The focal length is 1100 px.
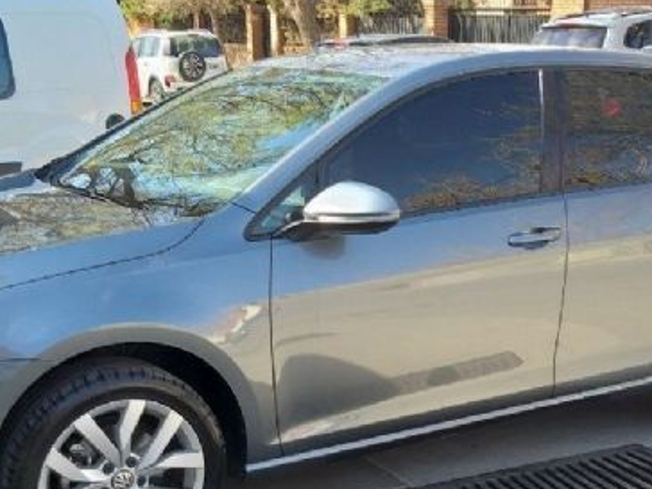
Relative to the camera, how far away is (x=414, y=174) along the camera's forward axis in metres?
3.88

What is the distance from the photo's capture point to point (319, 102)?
3977 mm

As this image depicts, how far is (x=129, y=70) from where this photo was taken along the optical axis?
863 centimetres

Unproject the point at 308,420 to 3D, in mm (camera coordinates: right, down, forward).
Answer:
(-57, 586, 3663)

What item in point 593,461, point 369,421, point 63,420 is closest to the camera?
point 63,420

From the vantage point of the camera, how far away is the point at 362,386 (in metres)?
3.73

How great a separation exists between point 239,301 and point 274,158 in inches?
22.1

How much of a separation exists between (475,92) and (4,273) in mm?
1829

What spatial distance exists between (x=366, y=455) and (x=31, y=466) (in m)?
1.34

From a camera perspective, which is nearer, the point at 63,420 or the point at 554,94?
the point at 63,420

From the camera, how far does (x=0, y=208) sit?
391 cm

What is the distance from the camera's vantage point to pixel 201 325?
3.39 metres

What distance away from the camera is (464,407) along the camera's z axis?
400 centimetres

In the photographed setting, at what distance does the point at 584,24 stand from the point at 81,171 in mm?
10492

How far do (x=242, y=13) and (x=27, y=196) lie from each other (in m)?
32.1

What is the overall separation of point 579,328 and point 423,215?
32.7 inches

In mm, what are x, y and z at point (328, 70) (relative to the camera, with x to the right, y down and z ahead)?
(9, -663, 4257)

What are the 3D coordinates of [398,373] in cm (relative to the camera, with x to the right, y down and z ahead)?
(25, 44, 379)

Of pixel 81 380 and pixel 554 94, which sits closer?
pixel 81 380

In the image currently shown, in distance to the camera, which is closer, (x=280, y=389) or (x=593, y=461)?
(x=280, y=389)

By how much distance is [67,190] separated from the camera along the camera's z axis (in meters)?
4.12

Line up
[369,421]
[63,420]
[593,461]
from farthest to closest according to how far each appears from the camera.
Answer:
1. [593,461]
2. [369,421]
3. [63,420]

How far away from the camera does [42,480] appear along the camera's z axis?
10.5 feet
